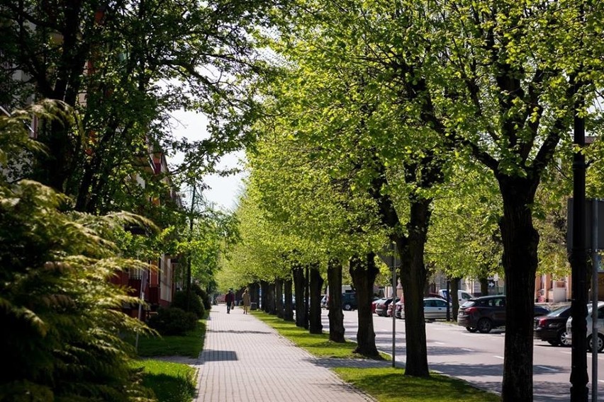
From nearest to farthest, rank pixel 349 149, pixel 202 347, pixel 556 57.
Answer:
pixel 556 57 → pixel 349 149 → pixel 202 347

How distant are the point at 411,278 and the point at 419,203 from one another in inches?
63.7

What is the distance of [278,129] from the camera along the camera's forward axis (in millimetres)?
21047

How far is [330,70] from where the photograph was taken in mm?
15578

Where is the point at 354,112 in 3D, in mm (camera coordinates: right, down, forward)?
(778, -1328, 14766)

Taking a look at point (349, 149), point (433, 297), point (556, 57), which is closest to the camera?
point (556, 57)

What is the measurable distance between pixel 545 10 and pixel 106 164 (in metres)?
5.96

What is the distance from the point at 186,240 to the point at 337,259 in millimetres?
7394

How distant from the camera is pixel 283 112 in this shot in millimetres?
15797

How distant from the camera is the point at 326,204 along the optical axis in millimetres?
21234

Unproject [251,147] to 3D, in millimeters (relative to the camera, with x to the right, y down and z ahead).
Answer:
(-715, -755, 13953)

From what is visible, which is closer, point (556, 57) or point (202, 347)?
point (556, 57)

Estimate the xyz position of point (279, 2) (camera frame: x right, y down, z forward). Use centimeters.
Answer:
(-30, -268, 1331)

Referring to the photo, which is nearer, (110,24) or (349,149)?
(110,24)

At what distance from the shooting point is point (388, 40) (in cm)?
1300

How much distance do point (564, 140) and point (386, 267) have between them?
679 inches

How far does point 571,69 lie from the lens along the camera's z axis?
37.1ft

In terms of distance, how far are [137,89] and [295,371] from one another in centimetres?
1049

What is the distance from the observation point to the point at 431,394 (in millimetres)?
16500

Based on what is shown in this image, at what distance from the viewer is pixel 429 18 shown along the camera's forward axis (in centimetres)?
1375

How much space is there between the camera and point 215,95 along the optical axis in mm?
13867

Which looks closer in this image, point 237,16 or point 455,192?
point 237,16

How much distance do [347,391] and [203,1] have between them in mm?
7350
